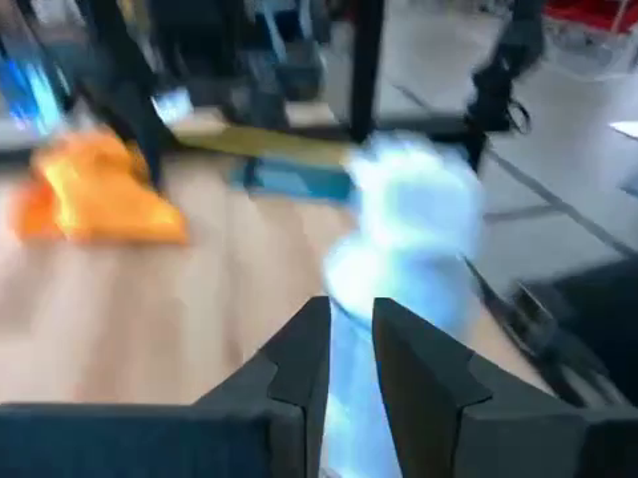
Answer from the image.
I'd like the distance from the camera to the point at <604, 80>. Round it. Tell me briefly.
The camera is separated from the point at <604, 80> by 402 cm.
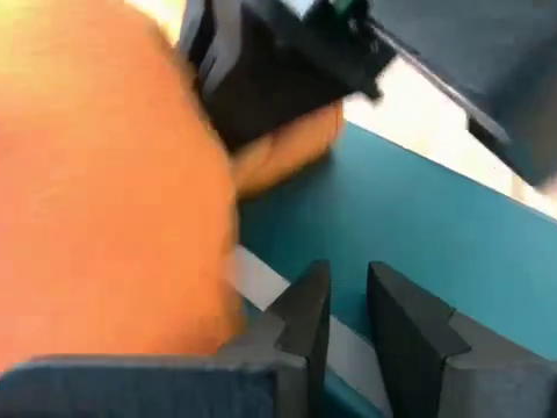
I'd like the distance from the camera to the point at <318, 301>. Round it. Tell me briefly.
The camera is separated from the point at <318, 301> by 8 cm.
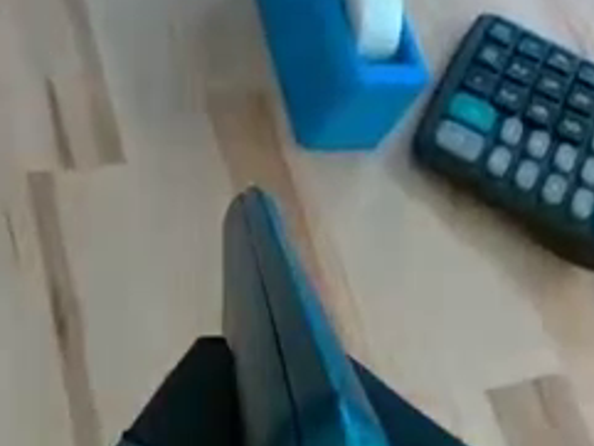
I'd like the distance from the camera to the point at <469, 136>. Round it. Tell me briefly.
The camera is separated from the point at <469, 136> by 39 cm.
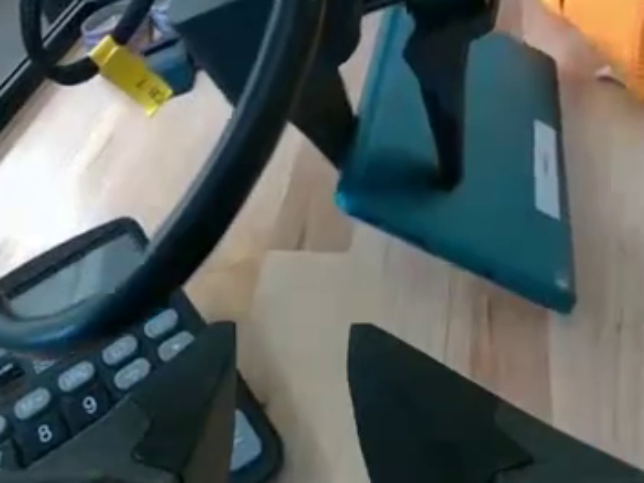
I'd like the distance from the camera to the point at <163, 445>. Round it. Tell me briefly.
The camera is separated from the point at <163, 445> by 6 cm.
